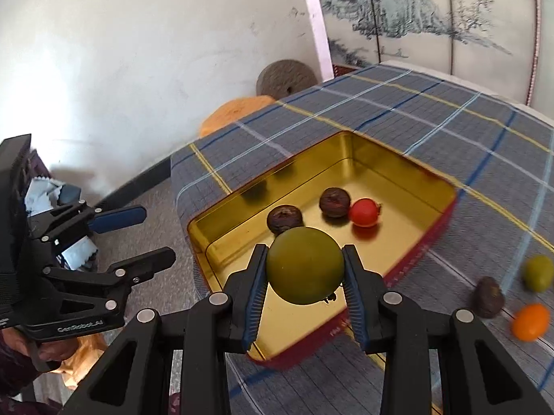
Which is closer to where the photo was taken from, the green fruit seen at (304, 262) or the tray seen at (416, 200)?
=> green fruit
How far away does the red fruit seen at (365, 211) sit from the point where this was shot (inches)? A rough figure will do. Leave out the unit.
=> 10
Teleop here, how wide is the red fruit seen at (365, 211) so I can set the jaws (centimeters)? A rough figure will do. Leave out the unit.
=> 3
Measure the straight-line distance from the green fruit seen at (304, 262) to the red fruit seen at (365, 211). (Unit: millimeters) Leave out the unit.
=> 156
